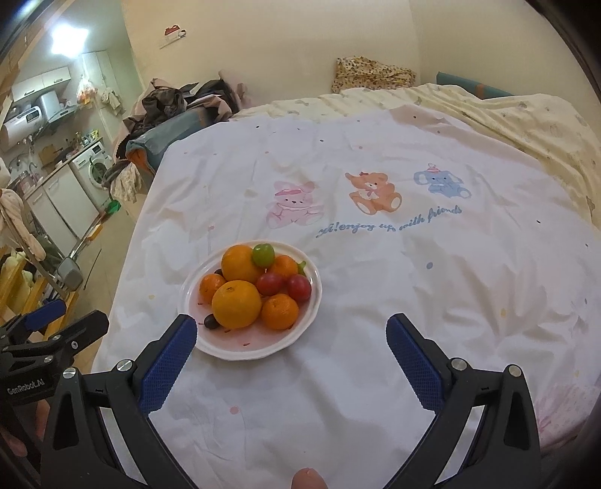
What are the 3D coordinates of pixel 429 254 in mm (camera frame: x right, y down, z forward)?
(198, 6, 291)

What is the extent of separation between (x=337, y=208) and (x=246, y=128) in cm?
57.3

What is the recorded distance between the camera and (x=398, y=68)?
115.3 centimetres

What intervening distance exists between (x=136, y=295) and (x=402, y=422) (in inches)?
16.13

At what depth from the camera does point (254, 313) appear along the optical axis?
0.862ft

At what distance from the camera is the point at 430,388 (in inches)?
2.41

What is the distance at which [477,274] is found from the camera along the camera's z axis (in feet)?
0.766

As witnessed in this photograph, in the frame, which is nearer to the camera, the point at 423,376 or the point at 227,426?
the point at 423,376

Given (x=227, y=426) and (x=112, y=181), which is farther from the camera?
(x=112, y=181)

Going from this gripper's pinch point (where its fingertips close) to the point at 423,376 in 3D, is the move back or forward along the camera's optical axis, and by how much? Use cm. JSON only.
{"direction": "back", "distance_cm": 6.2}

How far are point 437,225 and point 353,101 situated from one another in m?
0.908

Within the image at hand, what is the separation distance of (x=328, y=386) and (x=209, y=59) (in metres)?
1.804

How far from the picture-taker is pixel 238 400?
21.3 cm

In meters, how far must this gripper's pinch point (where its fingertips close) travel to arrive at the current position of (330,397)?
0.131

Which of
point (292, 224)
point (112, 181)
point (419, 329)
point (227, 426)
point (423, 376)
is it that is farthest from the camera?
point (112, 181)

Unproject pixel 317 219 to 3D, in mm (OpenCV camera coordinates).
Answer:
(45, -54, 401)

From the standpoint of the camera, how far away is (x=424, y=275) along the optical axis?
0.274m

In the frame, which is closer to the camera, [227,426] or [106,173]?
[227,426]

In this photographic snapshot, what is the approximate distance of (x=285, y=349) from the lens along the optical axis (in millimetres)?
254

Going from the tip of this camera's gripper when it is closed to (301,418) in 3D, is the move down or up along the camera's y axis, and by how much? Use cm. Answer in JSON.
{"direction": "down", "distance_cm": 12.8}

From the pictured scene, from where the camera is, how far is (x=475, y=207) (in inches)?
12.66

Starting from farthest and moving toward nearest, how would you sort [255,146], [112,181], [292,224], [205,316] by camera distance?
[112,181]
[255,146]
[292,224]
[205,316]

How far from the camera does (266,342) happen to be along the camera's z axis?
0.852ft

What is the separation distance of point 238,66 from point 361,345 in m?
1.683

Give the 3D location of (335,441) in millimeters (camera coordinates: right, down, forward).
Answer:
(40, 173, 154)

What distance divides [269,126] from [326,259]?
0.627 meters

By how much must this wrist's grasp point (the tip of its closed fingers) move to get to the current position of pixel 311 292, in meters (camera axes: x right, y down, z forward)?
(0.024, 0.016, 0.156)
